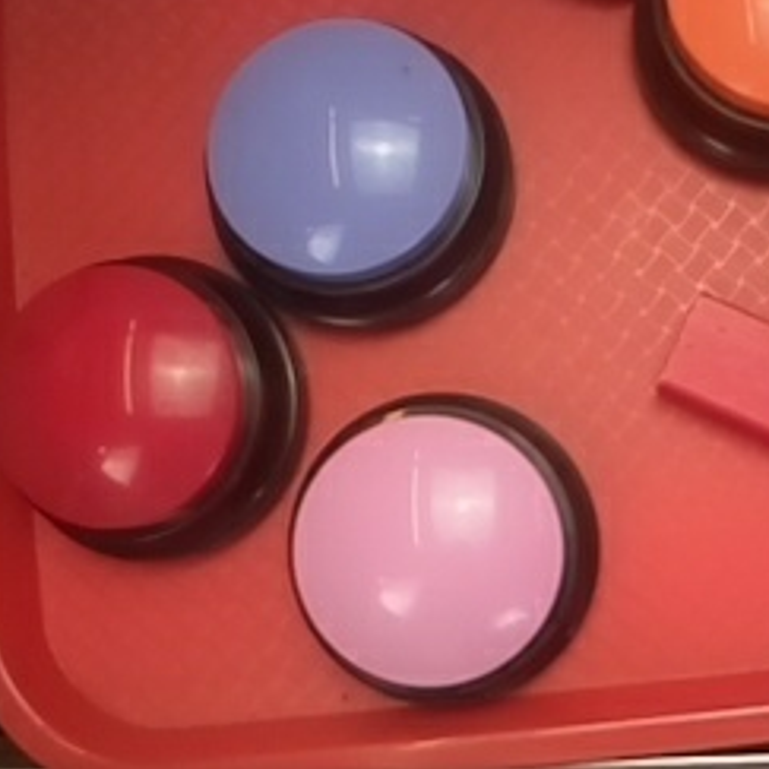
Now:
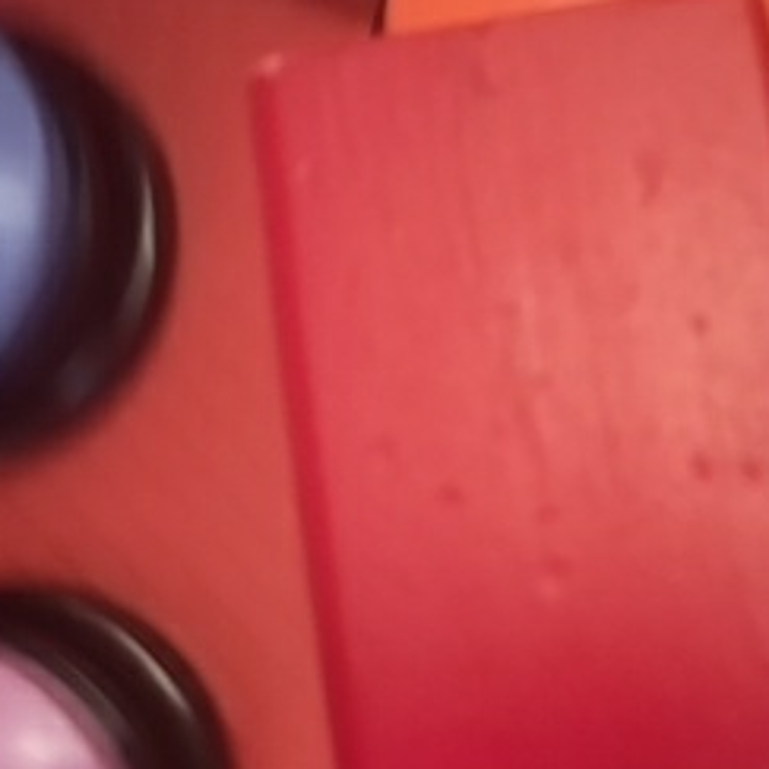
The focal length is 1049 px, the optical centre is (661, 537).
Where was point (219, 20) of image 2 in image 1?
[518, 19]
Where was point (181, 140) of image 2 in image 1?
[506, 101]
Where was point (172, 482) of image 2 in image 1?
[531, 326]
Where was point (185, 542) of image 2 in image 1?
[544, 365]
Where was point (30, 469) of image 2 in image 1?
[431, 330]
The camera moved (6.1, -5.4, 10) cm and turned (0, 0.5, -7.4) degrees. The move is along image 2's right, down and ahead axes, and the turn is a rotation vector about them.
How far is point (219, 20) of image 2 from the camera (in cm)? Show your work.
In image 1: (518, 19)
Lens distortion: too large to triangulate
Depth by eye ≈ 19.6 cm
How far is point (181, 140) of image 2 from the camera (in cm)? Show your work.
In image 1: (506, 101)
Lens distortion: too large to triangulate
Depth by eye ≈ 19.5 cm
